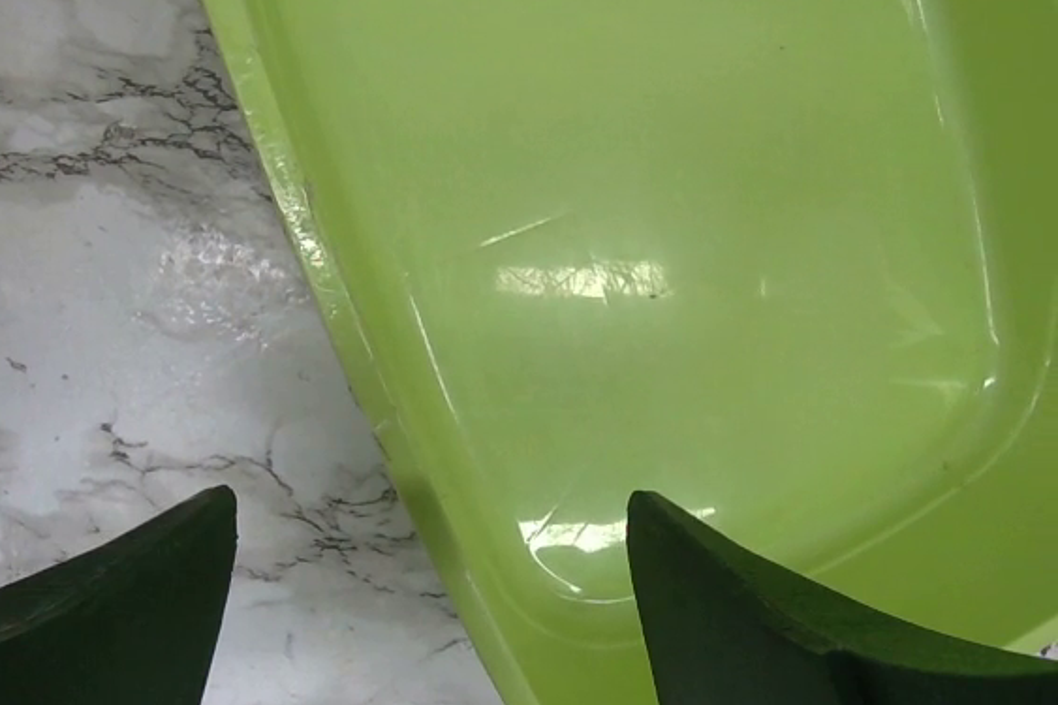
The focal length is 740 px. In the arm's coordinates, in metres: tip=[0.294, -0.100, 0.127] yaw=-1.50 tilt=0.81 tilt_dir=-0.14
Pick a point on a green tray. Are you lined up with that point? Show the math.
Green tray: at (692, 226)
Where the gripper would land, going straight down: (405, 478)
Error right in the picture ≈ 0.120 m
Error up in the picture ≈ 0.078 m
Picture right, in the arm's axes = (cos(yaw), sin(yaw)) = (cos(-1.50), sin(-1.50)) = (0.071, -0.997)
Picture up, in the arm's axes = (-sin(yaw), cos(yaw)) = (0.997, 0.071)
Move = error right * picture right + error up * picture up = 0.120 * (0.071, -0.997) + 0.078 * (0.997, 0.071) = (0.086, -0.114) m
New position = tip + move = (0.294, -0.100) + (0.086, -0.114) = (0.380, -0.214) m
Distance to move = sqrt(0.086^2 + (-0.114)^2) = 0.143 m
Lined up (within 0.02 m)? 0.143 >= 0.02, so no
